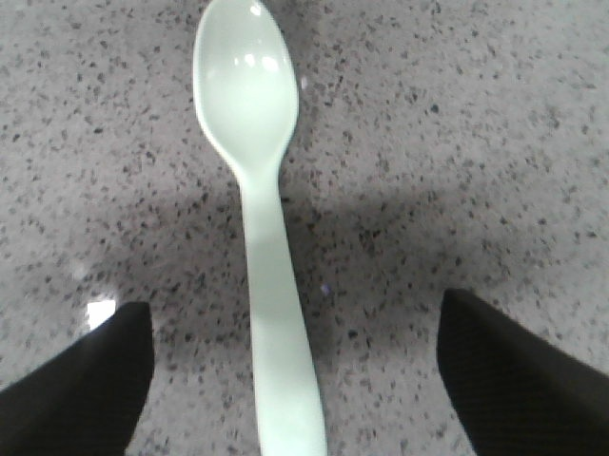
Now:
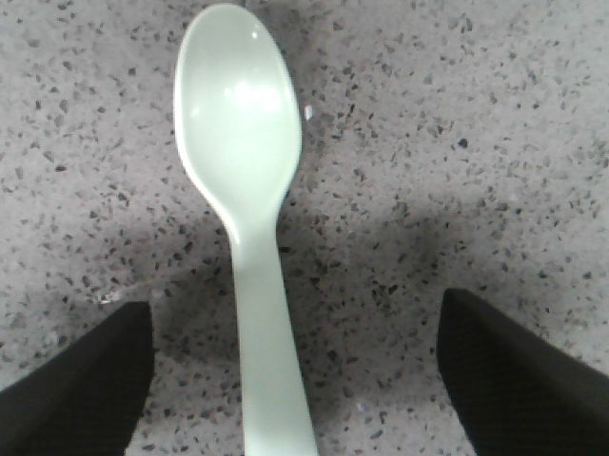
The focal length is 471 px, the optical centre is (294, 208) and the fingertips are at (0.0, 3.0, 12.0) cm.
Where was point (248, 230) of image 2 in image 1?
[255, 183]
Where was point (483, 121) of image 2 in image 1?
[451, 89]
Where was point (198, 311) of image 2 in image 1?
[213, 251]
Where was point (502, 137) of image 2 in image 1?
[468, 103]
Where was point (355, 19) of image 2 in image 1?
[342, 4]
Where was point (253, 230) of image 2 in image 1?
[259, 181]
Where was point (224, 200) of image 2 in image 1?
[234, 156]
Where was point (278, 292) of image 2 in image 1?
[281, 239]
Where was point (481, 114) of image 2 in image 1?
[449, 84]
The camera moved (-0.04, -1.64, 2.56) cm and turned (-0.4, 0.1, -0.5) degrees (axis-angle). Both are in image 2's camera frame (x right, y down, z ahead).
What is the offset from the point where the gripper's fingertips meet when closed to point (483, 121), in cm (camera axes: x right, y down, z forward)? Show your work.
In image 1: (451, 89)
Lens distortion: small
Corrected for the turn = (451, 89) rotated by (0.4, -0.1, 0.5) degrees = (451, 87)
Parallax in y = 87 − 121 = -34 px
Pixels from centre = 87 − 208 = -121 px
Depth = (focal length × move down − pixels from centre × move ahead) ÷ parallax = (471 × (-1.64) − (-121) × 2.56) ÷ (-34) = (-772.44 − (-309.76)) ÷ (-34) = -462.68 ÷ (-34) = 13.6 cm
Right of the camera = (x − centre x) × depth ÷ focal length = (483 − 294) × 13.6 ÷ 471 = 5.5 cm
Down from the camera = (y − centre y) × depth ÷ focal length = (121 − 208) × 13.6 ÷ 471 = -2.5 cm
Offset = (right, down, depth) − fingertips = (5.5, -2.5, 13.6) − (0.0, 3.0, 12.0) = (5.5, -5.5, 1.6) cm
Between the fingers? no
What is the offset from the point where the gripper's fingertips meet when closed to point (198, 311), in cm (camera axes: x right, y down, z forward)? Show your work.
In image 1: (213, 251)
Lens distortion: small
Corrected for the turn = (213, 251) rotated by (0.4, -0.1, 0.5) degrees = (212, 247)
Parallax in y = 247 − 311 = -64 px
Pixels from centre = 247 − 208 = 39 px
Depth = (focal length × move down − pixels from centre × move ahead) ÷ parallax = (471 × (-1.64) − 39 × 2.56) ÷ (-64) = (-772.44 − 99.84) ÷ (-64) = -872.28 ÷ (-64) = 13.6 cm
Right of the camera = (x − centre x) × depth ÷ focal length = (198 − 294) × 13.6 ÷ 471 = -2.8 cm
Down from the camera = (y − centre y) × depth ÷ focal length = (311 − 208) × 13.6 ÷ 471 = 3.0 cm
Offset = (right, down, depth) − fingertips = (-2.8, 3.0, 13.6) − (0.0, 3.0, 12.0) = (-2.8, 0.0, 1.6) cm
Between the fingers? no
